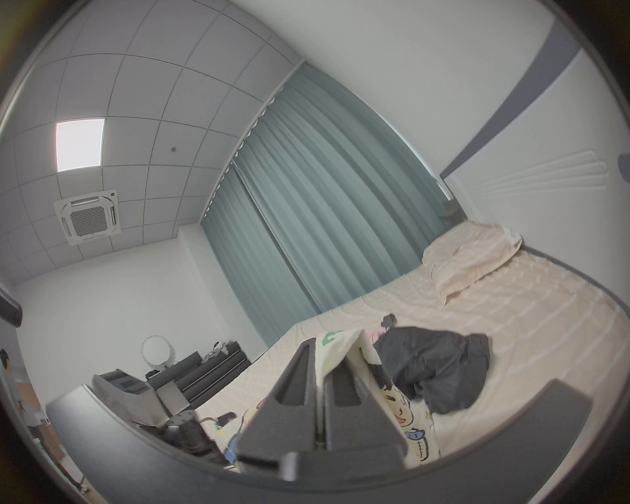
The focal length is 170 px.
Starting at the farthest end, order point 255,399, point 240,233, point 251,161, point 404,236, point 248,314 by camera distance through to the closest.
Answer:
point 248,314 > point 240,233 > point 251,161 > point 404,236 > point 255,399

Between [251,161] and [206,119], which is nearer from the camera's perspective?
[206,119]

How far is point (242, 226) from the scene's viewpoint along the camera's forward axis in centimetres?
240.7

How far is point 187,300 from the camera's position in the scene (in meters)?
2.534

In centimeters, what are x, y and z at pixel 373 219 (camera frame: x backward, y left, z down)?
(-151.8, -54.5, -30.3)

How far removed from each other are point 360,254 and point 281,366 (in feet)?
3.927

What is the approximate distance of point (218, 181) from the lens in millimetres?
2493

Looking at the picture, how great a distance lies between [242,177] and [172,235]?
6.717 ft

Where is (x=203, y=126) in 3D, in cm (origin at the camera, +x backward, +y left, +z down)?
(-152.4, 133.1, -150.8)

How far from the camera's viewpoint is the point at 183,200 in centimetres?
233.3

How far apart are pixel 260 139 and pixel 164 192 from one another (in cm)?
160.8

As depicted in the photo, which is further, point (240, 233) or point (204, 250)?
point (204, 250)

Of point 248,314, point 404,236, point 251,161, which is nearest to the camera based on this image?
point 404,236

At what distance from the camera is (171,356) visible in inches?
74.51

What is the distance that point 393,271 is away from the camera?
1516mm

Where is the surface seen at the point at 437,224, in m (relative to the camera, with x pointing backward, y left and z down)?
(-1.265, -1.059, -0.242)

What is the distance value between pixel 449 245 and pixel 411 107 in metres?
0.771

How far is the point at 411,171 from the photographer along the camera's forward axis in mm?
1271

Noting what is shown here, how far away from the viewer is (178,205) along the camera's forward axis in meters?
2.317

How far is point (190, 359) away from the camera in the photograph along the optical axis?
72.72 inches

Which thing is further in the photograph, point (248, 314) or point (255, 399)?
point (248, 314)

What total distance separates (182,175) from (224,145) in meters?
0.738

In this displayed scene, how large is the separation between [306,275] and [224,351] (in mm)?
1859
